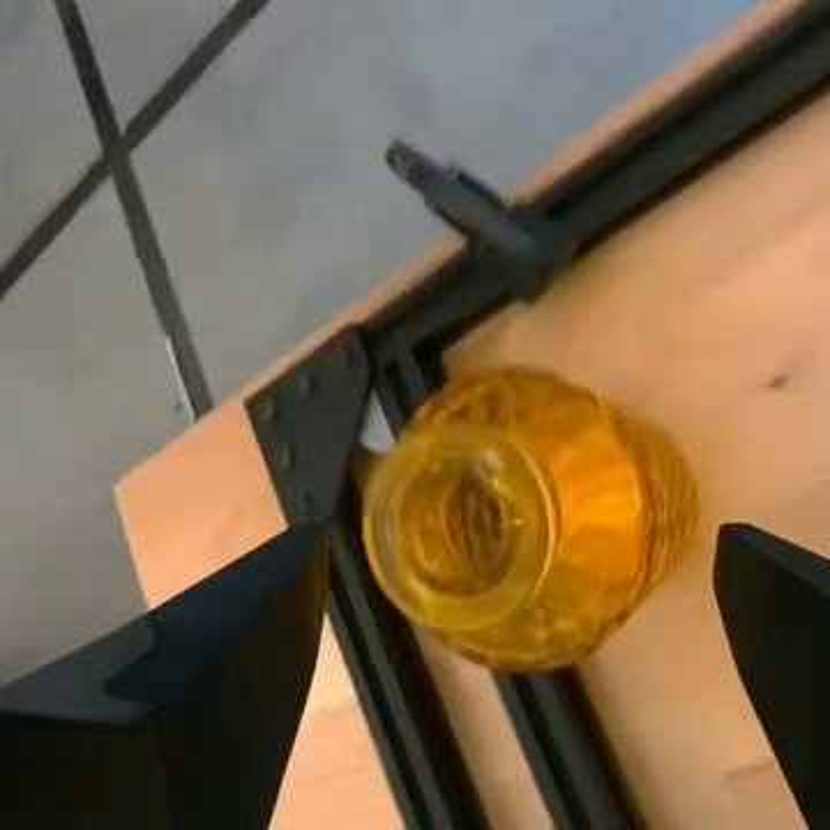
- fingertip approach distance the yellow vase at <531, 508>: 4.3cm.
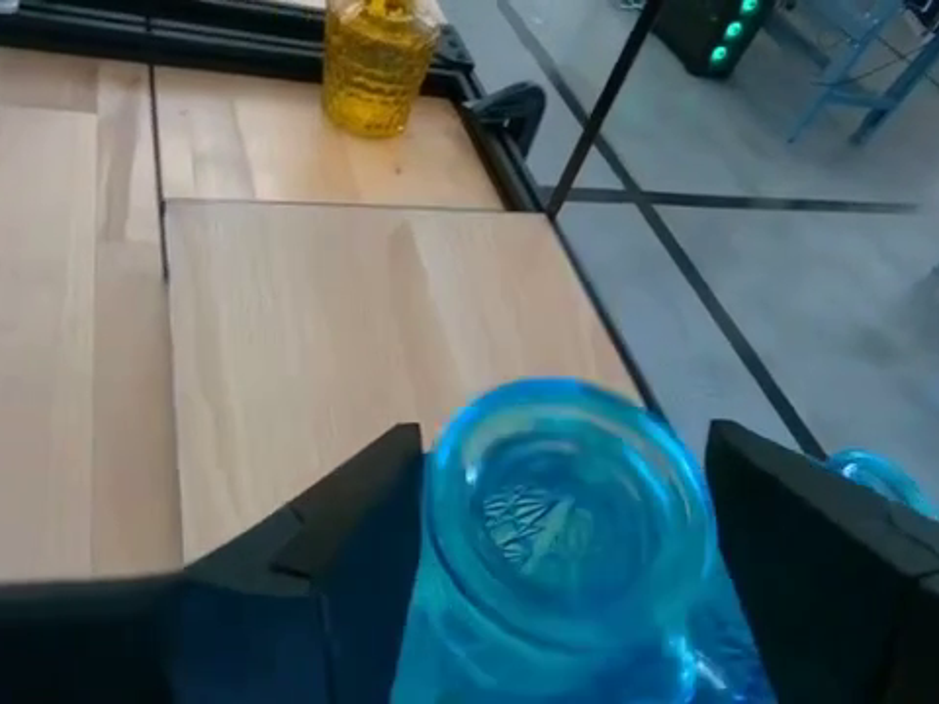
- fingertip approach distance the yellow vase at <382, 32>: 33.5cm.
